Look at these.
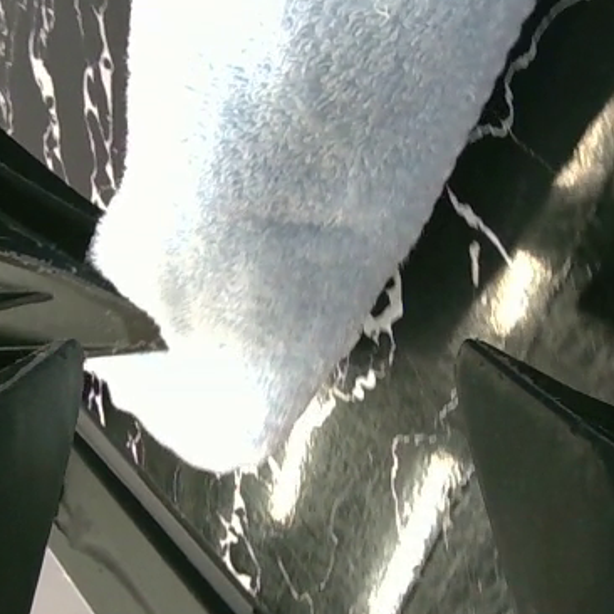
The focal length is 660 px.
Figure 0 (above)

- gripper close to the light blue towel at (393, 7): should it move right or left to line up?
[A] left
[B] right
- [B] right
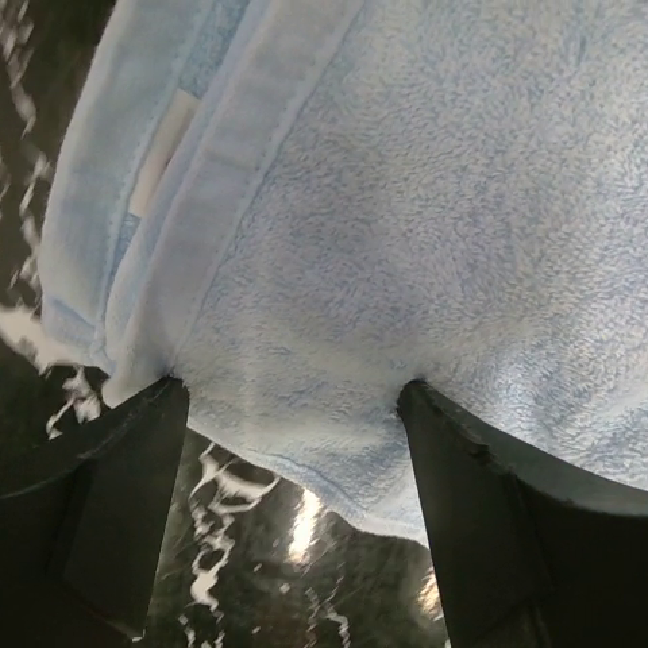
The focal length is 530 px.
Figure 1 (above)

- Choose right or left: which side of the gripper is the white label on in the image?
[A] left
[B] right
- [A] left
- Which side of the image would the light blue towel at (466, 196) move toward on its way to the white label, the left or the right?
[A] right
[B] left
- [B] left
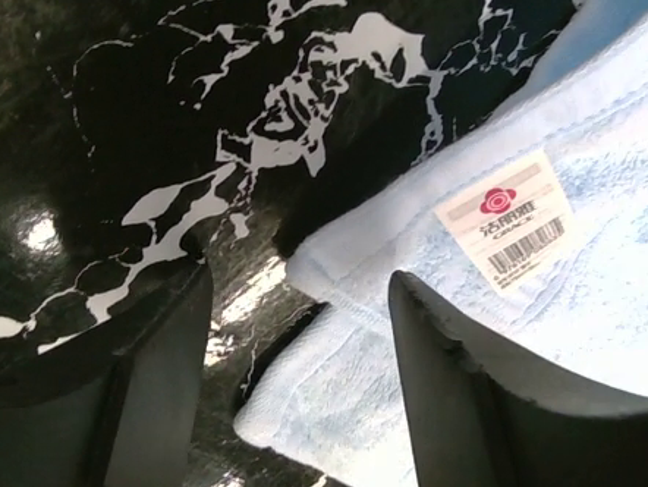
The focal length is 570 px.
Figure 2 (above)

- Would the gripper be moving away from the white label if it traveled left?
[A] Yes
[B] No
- [A] Yes
